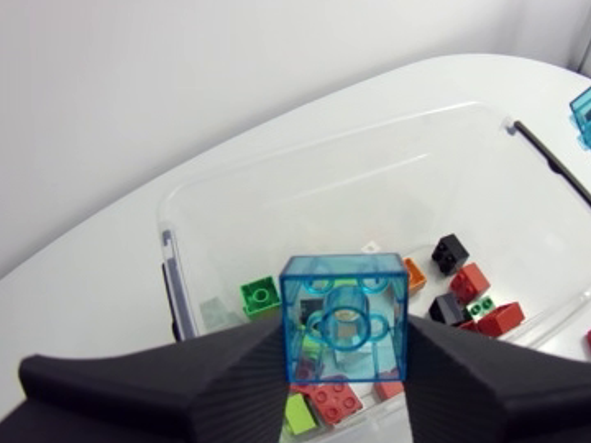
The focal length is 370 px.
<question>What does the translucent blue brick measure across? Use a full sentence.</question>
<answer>A gripper closing on the translucent blue brick needs an opening of about 30 millimetres.</answer>
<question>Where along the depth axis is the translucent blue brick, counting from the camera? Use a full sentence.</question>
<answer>Along the camera's viewing axis, the translucent blue brick is 86 millimetres out.</answer>
